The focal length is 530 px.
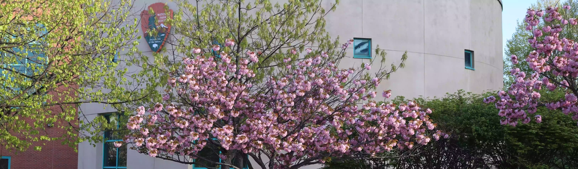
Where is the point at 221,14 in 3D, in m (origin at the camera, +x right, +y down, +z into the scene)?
(-1.95, -2.03, 15.24)

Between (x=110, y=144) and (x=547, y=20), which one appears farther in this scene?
(x=110, y=144)

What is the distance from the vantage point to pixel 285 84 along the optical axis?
34.1 ft

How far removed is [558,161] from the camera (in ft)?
38.1

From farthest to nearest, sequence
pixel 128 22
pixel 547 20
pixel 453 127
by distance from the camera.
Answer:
pixel 128 22
pixel 453 127
pixel 547 20

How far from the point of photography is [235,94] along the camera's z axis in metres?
10.4

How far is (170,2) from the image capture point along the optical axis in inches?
717

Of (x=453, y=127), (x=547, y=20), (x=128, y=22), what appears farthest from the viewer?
(x=128, y=22)

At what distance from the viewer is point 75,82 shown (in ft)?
41.9

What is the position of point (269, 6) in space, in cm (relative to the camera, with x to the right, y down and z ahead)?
(-44, -175, 1184)

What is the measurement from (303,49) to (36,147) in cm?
703

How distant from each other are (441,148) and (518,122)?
1.80 meters

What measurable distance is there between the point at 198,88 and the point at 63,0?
14.3 ft

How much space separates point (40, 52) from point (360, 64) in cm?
950

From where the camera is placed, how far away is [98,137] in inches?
533

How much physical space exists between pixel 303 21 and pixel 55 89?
276 inches

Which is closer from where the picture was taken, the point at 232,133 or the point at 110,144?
the point at 232,133

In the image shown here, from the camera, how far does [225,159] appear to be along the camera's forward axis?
38.2ft

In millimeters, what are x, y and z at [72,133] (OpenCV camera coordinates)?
(-5223, 1176, 12703)

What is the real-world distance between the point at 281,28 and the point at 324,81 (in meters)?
2.40

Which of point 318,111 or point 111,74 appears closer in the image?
point 318,111

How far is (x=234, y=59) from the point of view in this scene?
12250 millimetres

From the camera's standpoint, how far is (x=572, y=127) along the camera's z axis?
36.1ft
